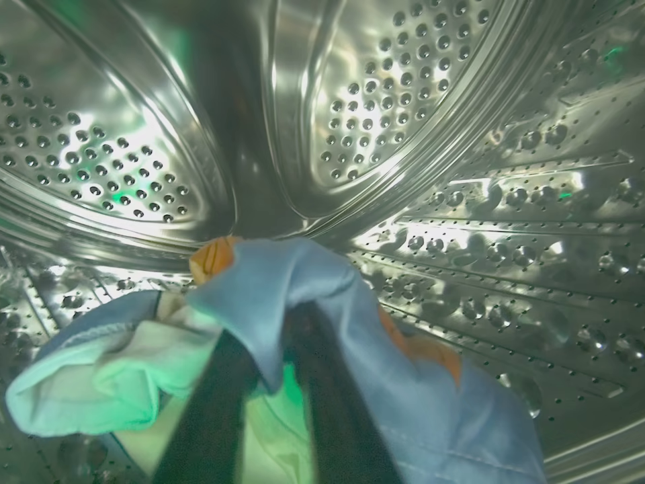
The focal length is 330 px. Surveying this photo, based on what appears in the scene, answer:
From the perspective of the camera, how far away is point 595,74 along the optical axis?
21.1 centimetres

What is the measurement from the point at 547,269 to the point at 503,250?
0.030m

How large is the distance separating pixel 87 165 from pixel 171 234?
8.6 cm

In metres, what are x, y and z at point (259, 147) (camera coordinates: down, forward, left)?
(-0.073, 0.251, 0.050)

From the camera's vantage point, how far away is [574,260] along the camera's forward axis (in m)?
0.206

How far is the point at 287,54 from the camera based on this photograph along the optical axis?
0.215 m

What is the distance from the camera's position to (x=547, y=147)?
9.10 inches

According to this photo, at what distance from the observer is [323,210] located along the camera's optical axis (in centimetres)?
31.2

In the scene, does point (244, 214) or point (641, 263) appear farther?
point (244, 214)

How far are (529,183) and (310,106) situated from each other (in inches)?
6.39

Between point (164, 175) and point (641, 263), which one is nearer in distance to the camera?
point (641, 263)

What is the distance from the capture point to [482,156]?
0.874 ft

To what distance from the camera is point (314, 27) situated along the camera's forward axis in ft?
0.693

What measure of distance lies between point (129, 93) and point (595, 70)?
300mm

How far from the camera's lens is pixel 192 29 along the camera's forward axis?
18.4 centimetres

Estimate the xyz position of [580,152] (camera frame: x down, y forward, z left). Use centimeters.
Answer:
(-5.5, 21.5, -15.8)
